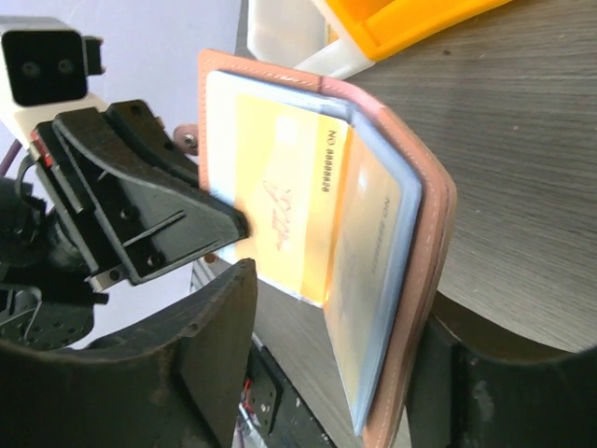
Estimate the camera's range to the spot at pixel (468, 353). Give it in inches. About 2.6 inches.
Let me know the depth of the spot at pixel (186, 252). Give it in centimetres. I'd estimate 21.8 centimetres.
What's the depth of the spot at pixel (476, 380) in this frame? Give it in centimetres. Close to 6.2 centimetres.
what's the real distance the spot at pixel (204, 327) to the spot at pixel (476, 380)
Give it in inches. Around 2.2 inches, point to point.
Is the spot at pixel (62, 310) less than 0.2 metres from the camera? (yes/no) No
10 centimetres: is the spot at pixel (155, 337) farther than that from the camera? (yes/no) No
